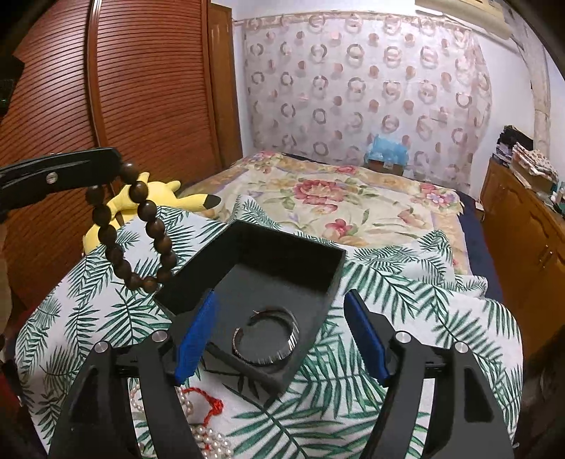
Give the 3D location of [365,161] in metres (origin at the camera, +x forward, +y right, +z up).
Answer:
(1.731, 0.741, 0.679)

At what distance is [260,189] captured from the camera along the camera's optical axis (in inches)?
42.33

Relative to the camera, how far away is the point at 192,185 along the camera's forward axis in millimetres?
1003

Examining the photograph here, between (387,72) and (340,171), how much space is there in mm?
1084

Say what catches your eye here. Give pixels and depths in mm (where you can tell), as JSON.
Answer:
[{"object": "wooden bead bracelet", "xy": [136, 226]}, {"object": "black box", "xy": [279, 254], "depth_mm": 230}, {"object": "cloth", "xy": [406, 300], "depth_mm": 203}, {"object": "silver cuff bangle", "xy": [266, 340]}]

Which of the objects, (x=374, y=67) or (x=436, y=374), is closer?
(x=436, y=374)

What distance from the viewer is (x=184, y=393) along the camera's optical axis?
14.2 cm

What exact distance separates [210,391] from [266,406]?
5.0cm

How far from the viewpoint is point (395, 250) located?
59.2 centimetres

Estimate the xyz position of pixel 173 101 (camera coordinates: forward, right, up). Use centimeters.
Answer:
(85.6, -55.3, 70.4)

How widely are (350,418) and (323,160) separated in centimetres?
207.5

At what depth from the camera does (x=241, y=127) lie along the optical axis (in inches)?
84.02

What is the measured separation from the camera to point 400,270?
0.460 metres

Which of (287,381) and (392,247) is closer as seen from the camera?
(287,381)

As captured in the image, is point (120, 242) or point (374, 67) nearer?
point (120, 242)

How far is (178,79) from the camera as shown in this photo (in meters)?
0.815

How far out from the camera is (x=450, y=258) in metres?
0.440

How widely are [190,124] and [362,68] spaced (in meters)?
1.439
